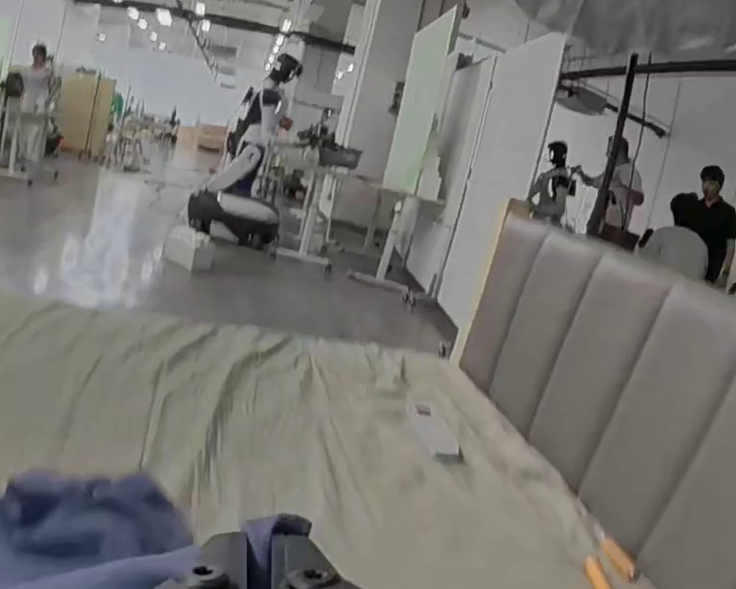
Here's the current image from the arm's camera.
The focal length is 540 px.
[request] What is the distance between the camera and point (1, 138)?
A. 23.3 m
B. 10.8 m
C. 5.0 m
[reply] C.
[request] What's the camera's distance to point (198, 151)?
A. 6.7 m
B. 12.4 m
C. 3.6 m
D. 1.9 m
[reply] A.
[request] point (461, 288) further from lens than point (62, 181)
A. Yes
B. No
[reply] B.
[request] Estimate depth: point (480, 556).
A. 0.3 m
B. 0.6 m
C. 0.4 m
[reply] B.
[request] Is it more than 1 m from the camera to point (283, 413)?
A. No
B. Yes
[reply] A.
[request] how far away is point (480, 556) from point (461, 288)
A. 0.7 m
B. 2.8 m
C. 1.2 m
D. 1.8 m
[reply] B.
[request] How far does point (59, 134) lie from the point of view of this shot?
A. 10.5 m
B. 17.9 m
C. 6.1 m
D. 3.6 m
[reply] C.
